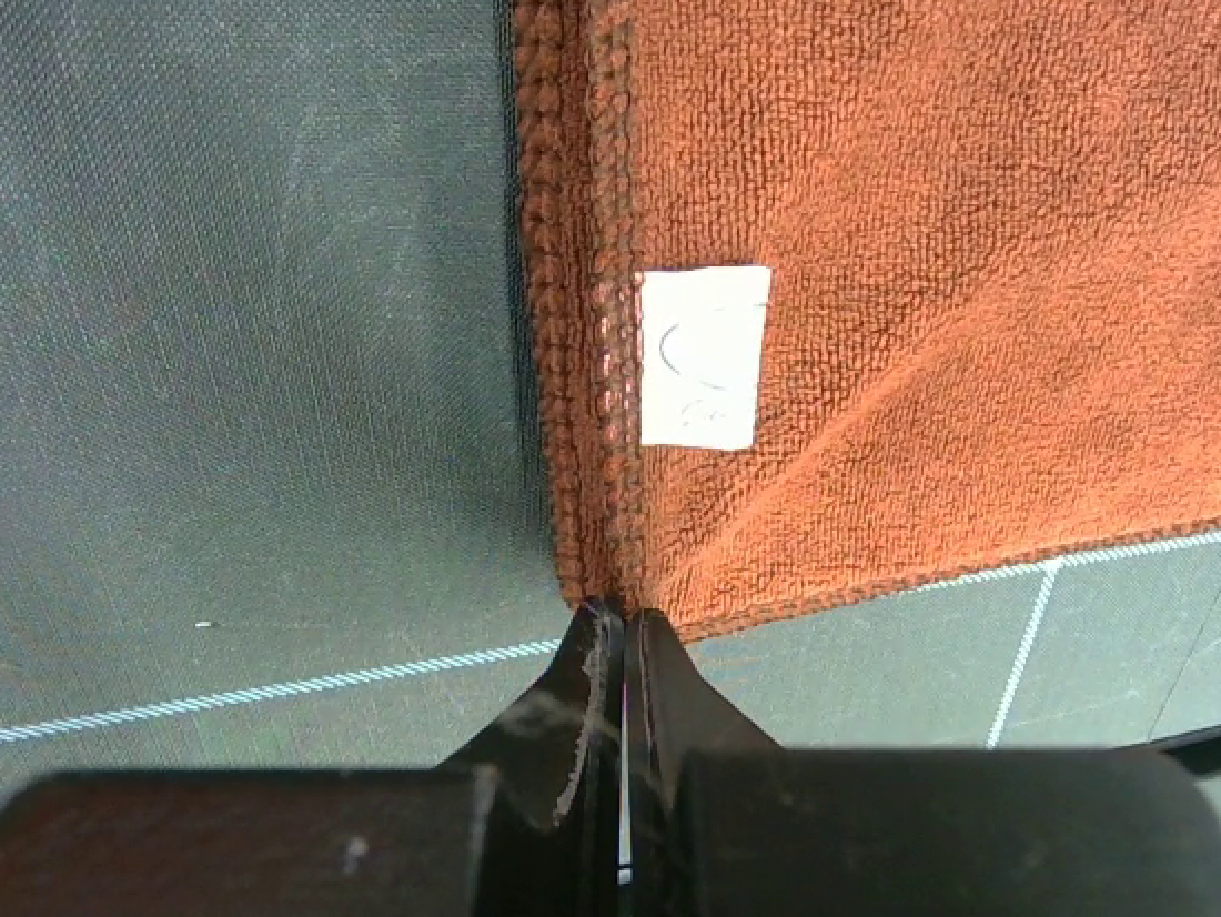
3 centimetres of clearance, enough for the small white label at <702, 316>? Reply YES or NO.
YES
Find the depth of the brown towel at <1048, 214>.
approximately 13.5 centimetres
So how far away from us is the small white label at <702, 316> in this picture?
approximately 13.0 centimetres
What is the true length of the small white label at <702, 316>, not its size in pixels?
approximately 2.8 centimetres
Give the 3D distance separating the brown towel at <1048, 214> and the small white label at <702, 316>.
approximately 5.8 centimetres
